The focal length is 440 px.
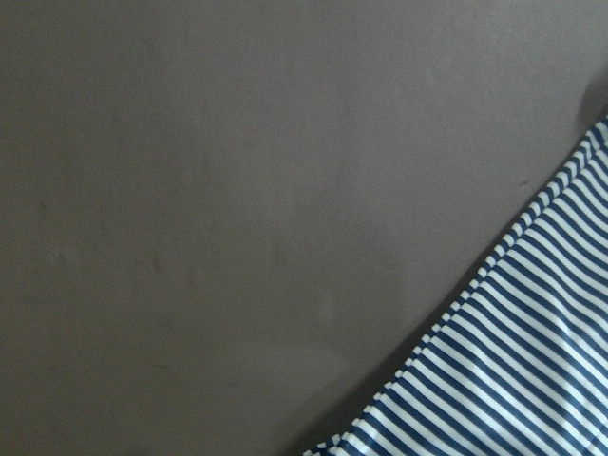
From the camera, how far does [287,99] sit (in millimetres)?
169

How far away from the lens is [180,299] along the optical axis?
165 millimetres

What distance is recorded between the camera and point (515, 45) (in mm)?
187

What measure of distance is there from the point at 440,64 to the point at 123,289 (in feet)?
0.50

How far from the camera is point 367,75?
0.573 feet

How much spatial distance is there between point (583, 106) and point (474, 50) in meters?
0.06

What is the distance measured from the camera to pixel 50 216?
6.06 inches

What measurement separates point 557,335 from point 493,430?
0.05 meters

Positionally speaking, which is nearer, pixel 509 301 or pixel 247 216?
pixel 247 216

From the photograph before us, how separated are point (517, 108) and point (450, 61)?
0.119 feet

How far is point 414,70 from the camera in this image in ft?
0.59

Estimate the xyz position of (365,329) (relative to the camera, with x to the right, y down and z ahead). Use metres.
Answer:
(0.025, 0.040, 0.180)

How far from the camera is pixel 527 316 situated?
189mm

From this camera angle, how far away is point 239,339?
17.0 cm

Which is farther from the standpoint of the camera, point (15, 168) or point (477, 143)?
point (477, 143)

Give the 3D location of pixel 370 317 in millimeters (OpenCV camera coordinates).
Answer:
(27, 36, 180)

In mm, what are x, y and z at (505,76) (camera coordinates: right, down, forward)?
(85, -65, 187)

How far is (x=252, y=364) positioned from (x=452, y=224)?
0.10 meters

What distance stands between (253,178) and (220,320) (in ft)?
0.18

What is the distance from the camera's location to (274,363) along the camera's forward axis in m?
0.17
